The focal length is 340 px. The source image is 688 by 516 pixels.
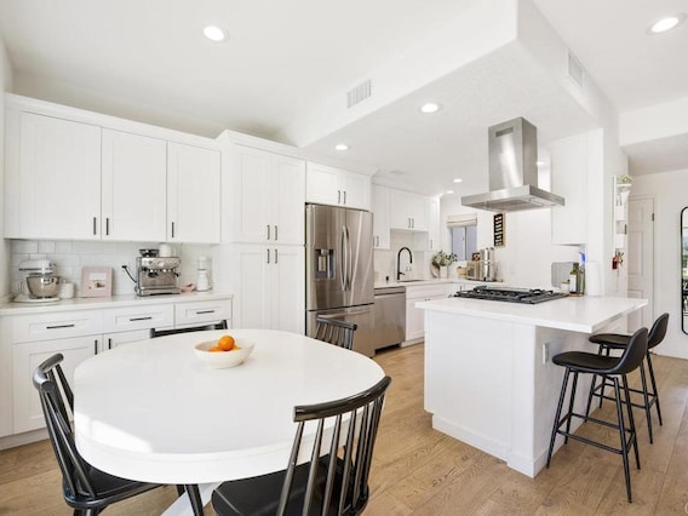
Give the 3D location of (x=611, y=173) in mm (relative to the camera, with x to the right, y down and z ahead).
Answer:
(2481, -780, 3111)

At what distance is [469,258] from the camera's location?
6136 mm

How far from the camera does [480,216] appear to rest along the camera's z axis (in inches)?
230

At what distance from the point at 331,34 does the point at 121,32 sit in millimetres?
1336

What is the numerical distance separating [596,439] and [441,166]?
3120 millimetres

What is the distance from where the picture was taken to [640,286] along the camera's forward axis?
4418mm

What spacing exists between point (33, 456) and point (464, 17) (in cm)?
377

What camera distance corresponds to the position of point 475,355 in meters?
2.22

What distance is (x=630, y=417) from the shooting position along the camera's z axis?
1.89m

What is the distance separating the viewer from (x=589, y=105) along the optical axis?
2631mm

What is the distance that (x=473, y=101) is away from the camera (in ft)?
8.10

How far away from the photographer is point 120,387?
4.04 feet

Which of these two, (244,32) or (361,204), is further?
(361,204)

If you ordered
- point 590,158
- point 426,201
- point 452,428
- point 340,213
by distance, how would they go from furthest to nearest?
point 426,201 → point 340,213 → point 590,158 → point 452,428

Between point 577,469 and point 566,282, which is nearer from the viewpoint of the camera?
point 577,469

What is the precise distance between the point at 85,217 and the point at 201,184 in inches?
36.6

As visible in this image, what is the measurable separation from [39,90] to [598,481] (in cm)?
475

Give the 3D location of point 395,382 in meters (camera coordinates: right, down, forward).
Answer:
(0.52, 1.24, 3.43)

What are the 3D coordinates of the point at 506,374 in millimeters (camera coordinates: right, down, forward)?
(987, 707, 2049)

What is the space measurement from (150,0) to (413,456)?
308 centimetres

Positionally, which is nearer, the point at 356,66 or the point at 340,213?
the point at 356,66

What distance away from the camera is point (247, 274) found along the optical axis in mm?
3313

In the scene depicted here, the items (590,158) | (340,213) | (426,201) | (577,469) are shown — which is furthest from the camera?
(426,201)
